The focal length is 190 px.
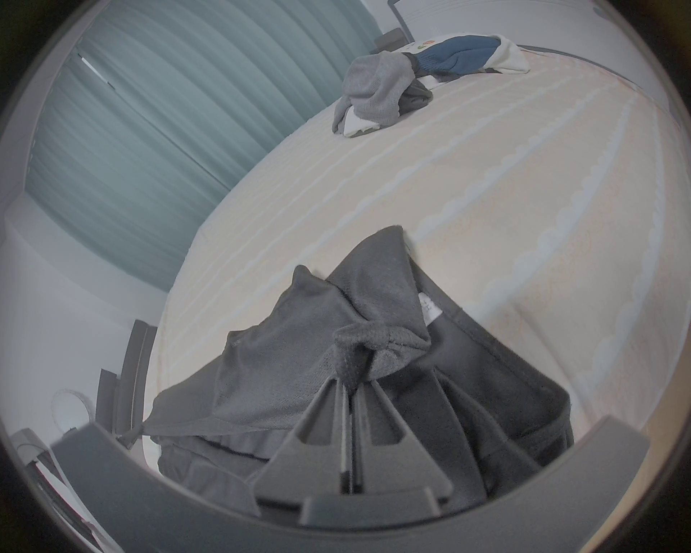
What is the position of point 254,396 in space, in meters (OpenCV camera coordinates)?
(-0.080, 0.106, 0.138)

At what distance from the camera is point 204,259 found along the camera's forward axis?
1.829 ft

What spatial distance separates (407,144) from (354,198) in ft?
0.377

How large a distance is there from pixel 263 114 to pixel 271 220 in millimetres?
1310

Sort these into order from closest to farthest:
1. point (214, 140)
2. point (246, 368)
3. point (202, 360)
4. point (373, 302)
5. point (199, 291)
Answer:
point (373, 302) < point (246, 368) < point (202, 360) < point (199, 291) < point (214, 140)

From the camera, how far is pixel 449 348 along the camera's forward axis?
97mm

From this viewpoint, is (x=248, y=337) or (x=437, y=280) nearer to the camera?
(x=437, y=280)

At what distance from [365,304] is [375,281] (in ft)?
0.056

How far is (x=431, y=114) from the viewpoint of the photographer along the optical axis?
0.228 metres

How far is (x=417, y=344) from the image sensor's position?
0.097 meters

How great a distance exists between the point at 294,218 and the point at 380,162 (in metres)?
0.151

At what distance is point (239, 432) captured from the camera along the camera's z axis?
13.5cm

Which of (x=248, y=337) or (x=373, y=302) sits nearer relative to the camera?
(x=373, y=302)

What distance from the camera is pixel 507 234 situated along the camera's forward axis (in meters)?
0.106

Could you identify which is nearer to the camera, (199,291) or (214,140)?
(199,291)

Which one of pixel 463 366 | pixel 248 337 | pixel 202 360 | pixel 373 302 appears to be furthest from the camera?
pixel 202 360

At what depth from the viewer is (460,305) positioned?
0.107 m

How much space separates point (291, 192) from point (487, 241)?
0.345 metres

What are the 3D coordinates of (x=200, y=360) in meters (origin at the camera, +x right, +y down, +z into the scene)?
(-0.253, 0.145, 0.258)

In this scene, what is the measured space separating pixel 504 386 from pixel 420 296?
7.4cm

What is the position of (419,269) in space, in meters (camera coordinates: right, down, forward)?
(0.055, -0.005, 0.131)

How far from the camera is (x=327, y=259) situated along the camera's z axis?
0.192m

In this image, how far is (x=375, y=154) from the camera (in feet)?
0.804
